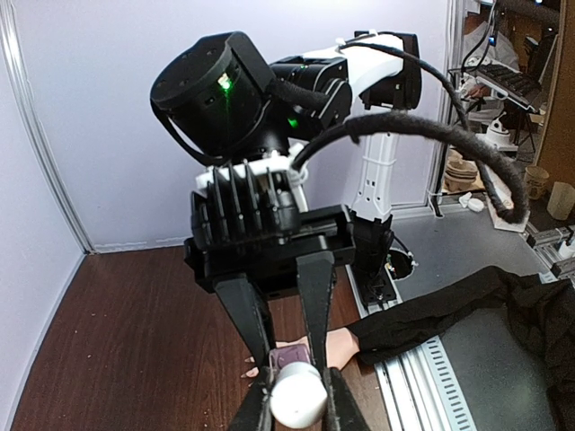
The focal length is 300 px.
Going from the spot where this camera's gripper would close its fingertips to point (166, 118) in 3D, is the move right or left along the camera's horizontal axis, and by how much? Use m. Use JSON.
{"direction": "left", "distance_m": 0.084}

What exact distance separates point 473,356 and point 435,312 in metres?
0.112

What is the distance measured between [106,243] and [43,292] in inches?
10.15

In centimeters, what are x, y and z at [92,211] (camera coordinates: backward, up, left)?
(-71.5, 3.8, 56.8)

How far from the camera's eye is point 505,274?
1.592 ft

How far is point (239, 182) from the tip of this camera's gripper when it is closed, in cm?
6.9

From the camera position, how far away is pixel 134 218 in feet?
2.432

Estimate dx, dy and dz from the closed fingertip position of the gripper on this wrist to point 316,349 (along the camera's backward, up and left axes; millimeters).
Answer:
(-54, -12, -10)

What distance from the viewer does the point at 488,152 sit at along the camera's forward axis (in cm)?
8.6

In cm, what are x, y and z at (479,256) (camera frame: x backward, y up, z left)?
(-62.3, -7.4, -43.5)

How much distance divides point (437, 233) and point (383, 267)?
0.212 m

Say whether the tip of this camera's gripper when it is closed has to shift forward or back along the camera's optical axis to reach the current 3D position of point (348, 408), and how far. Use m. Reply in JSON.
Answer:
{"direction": "back", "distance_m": 0.027}

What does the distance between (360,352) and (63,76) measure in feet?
2.796

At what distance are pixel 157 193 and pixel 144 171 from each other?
68mm

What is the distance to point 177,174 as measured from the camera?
68.4 cm

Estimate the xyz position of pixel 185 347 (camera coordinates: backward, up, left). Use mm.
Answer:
(-498, -223, 200)

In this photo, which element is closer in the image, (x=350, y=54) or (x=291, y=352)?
(x=291, y=352)

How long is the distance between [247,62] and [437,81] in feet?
2.014

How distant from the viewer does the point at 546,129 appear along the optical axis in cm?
204.5

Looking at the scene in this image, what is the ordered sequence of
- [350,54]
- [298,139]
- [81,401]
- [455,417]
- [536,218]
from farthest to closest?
[536,218] > [81,401] > [455,417] > [350,54] > [298,139]

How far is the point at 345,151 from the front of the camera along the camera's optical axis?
70.3 centimetres

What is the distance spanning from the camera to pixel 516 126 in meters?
2.973

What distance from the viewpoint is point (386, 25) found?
52.0cm

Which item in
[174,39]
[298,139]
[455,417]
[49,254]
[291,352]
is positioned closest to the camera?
[291,352]

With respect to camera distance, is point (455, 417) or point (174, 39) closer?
point (455, 417)

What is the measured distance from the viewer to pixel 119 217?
735 mm

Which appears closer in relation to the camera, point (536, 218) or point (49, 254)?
point (49, 254)
